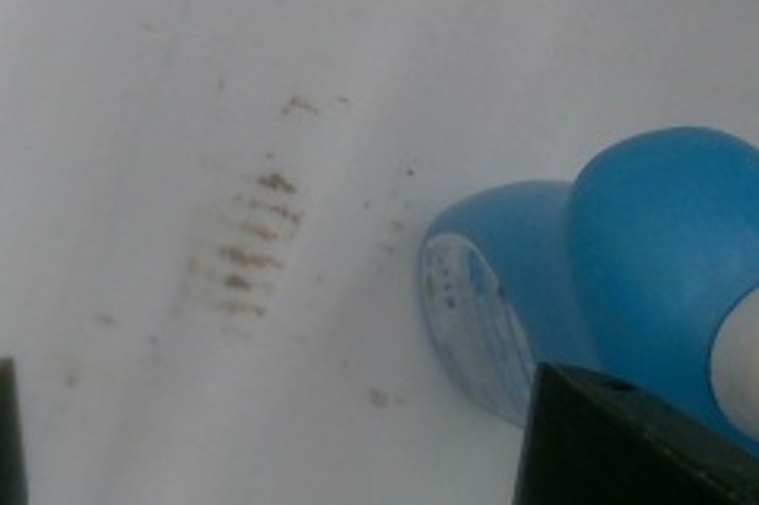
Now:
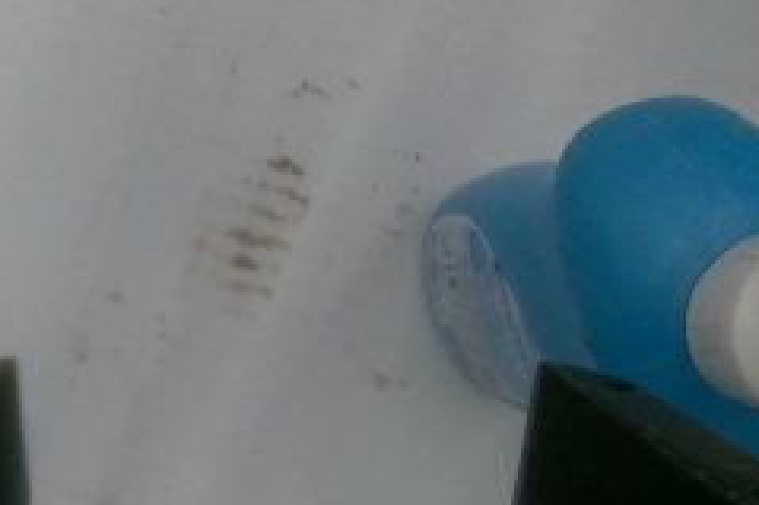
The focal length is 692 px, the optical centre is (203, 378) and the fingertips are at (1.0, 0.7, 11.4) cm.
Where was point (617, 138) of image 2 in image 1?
[632, 169]
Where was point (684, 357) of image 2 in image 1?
[709, 401]
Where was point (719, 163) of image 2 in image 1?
[738, 200]
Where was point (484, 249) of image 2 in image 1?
[486, 272]
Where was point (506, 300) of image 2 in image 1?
[510, 325]
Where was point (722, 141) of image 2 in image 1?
[741, 176]
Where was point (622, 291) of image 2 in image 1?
[641, 330]
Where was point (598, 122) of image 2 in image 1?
[611, 151]
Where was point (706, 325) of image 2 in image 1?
[733, 371]
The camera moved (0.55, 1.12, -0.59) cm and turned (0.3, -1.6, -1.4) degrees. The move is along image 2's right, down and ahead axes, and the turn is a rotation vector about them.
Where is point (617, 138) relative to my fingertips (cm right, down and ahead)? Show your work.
Same point in image 1: (632, 169)
Lens distortion: small
Without the rotation = (632, 169) rotated by (-0.3, 1.6, 1.4) degrees = (664, 180)
Parallax in x = 664 - 617 = 47 px
Pixels from centre = 664 - 203 = 461 px
Depth = (focal length · move right - pixels from centre · move ahead) / parallax = (692 · 0.55 - 461 · (-0.59)) / 47 = (380.6 - (-271.99)) / 47 = 652.59 / 47 = 13.9 cm
Right of the camera = (x - centre x) · depth / focal length = (617 - 203) · 13.9 / 692 = 8.3 cm
Down from the camera = (y - centre y) · depth / focal length = (138 - 378) · 13.9 / 692 = -4.8 cm
From the fingertips = (right, down, depth) - fingertips = (8.3, -4.8, 13.9) - (1.0, 0.7, 11.4) = (7.3, -5.5, 2.5) cm
Between the fingers? no
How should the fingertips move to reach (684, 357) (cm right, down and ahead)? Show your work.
Same point in image 1: (709, 401)
Lens distortion: small
Without the rotation = (709, 401) rotated by (-0.3, 1.6, 1.4) degrees = (739, 418)
Parallax in y = 418 - 357 = 61 px
Pixels from centre = 418 - 378 = 40 px
Depth = (focal length · move down - pixels from centre · move ahead) / parallax = (692 · 1.12 - 40 · (-0.59)) / 61 = (775.04 - (-23.6)) / 61 = 798.64 / 61 = 13.1 cm
Right of the camera = (x - centre x) · depth / focal length = (684 - 203) · 13.1 / 692 = 9.1 cm
Down from the camera = (y - centre y) · depth / focal length = (357 - 378) · 13.1 / 692 = -0.4 cm
From the fingertips = (right, down, depth) - fingertips = (9.1, -0.4, 13.1) - (1.0, 0.7, 11.4) = (8.1, -1.1, 1.7) cm
Between the fingers? no
